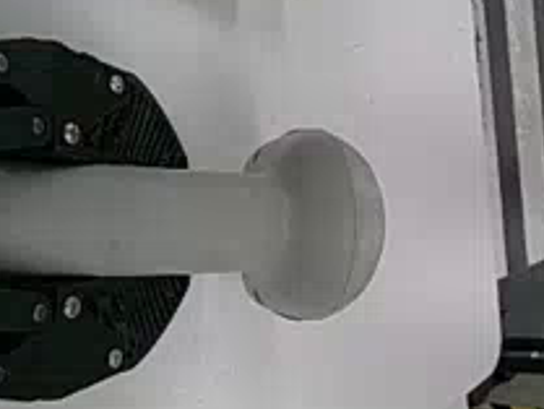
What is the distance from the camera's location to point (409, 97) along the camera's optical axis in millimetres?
423

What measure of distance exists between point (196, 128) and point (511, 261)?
8.896 feet

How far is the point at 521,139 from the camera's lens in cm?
295.6

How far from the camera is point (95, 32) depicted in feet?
0.777

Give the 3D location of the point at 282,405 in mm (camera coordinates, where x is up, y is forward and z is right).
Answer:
(-106, 298, 6)

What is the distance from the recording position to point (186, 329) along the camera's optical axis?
0.849 feet

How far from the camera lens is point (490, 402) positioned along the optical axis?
2.187m

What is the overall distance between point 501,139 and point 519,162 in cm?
27.7

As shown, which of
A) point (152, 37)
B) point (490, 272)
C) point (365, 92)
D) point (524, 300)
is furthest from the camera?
point (524, 300)

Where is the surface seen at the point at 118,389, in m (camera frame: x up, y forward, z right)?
(-0.073, 0.233, -0.059)

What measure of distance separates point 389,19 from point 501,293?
7.906ft

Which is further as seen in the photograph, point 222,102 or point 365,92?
point 365,92

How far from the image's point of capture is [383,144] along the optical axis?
39.0 centimetres

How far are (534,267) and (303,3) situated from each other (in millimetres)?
3018

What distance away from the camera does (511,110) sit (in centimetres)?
283.6

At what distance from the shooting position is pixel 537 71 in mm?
3255

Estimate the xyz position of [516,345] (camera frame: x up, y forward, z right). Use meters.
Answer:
(-0.645, 2.432, 1.114)

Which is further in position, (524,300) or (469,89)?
(524,300)

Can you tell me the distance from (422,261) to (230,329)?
19.7cm

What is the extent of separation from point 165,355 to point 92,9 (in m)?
0.144

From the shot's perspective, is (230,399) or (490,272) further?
(490,272)

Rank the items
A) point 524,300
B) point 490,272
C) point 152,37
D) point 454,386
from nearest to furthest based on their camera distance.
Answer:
point 152,37 < point 454,386 < point 490,272 < point 524,300

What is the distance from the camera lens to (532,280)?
9.539ft
